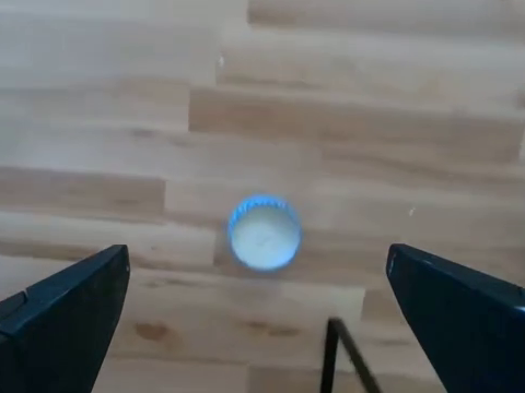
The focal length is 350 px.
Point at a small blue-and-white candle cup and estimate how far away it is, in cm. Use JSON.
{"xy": [265, 230], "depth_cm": 30.2}
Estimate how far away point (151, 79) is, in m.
0.308
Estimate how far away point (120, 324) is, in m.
0.352
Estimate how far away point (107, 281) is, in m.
0.090
